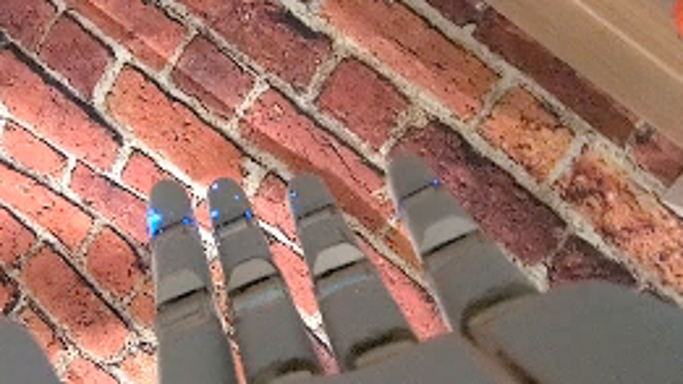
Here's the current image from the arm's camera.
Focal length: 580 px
more remote of point column 634, row 69 and point column 140, row 225: point column 140, row 225
depth to point column 1, row 150: 0.66 m
measured depth of point column 529, row 144: 0.65 m
